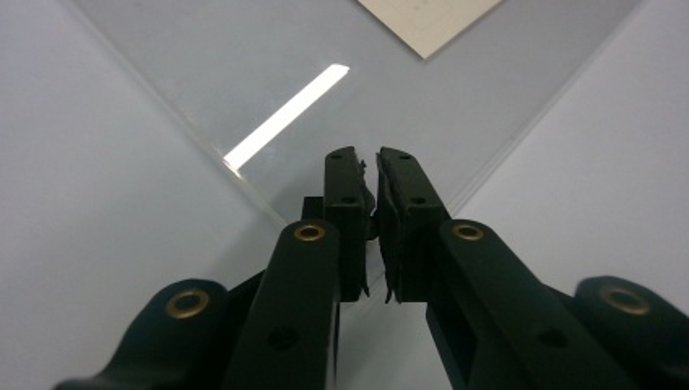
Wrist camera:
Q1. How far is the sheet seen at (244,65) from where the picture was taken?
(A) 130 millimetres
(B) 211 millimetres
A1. A

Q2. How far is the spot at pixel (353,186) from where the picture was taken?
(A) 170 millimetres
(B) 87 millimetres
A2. B

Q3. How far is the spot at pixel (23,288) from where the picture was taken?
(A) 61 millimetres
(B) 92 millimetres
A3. B

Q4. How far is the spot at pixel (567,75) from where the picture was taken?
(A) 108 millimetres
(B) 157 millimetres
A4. B

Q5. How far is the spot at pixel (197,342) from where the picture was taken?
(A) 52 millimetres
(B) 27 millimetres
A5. A

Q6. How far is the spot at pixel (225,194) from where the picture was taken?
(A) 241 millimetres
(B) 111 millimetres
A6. B

